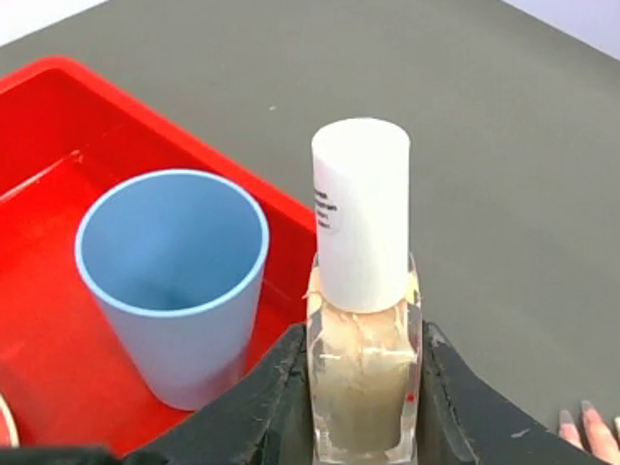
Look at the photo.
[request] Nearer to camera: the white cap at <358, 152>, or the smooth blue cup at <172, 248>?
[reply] The nearer one is the white cap.
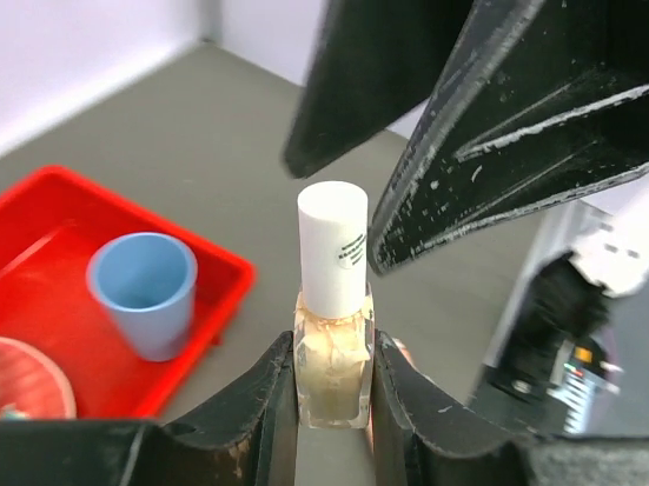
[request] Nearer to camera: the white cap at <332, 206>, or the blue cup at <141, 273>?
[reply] The nearer one is the white cap.
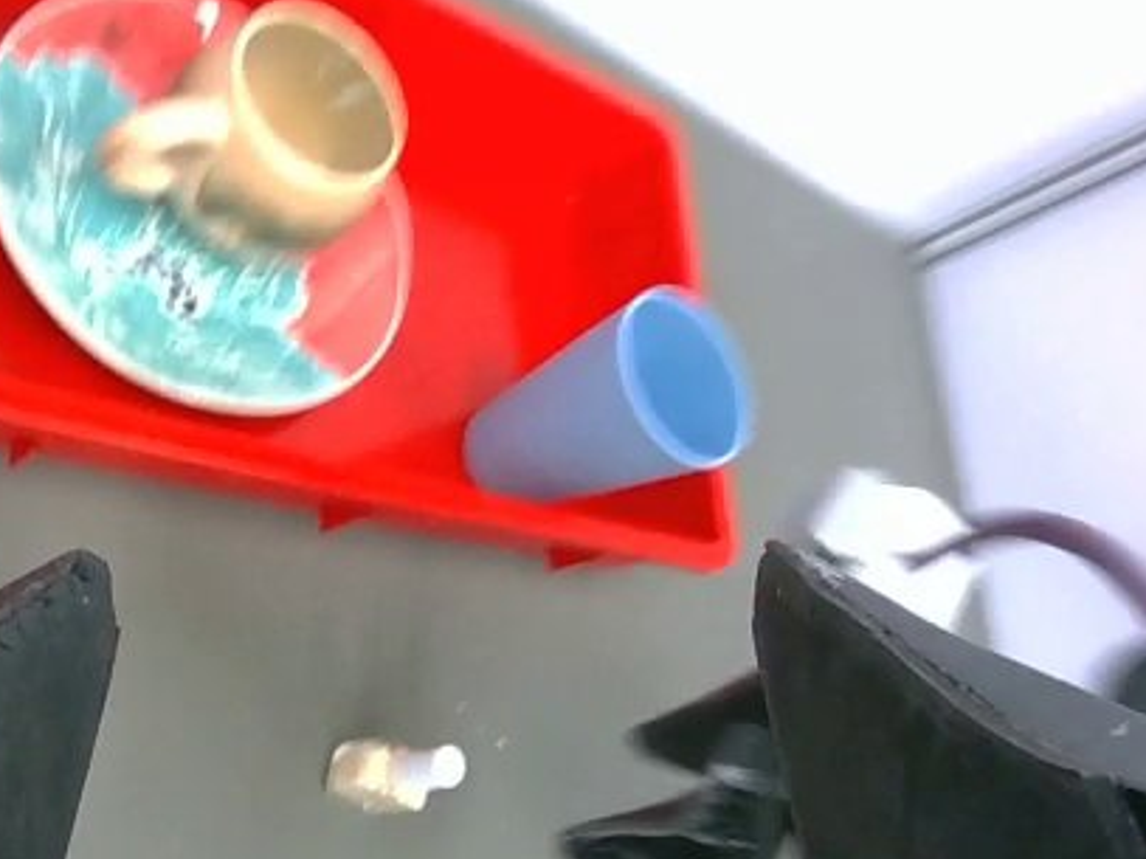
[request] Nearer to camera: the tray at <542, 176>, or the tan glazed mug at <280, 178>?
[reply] The nearer one is the tan glazed mug.
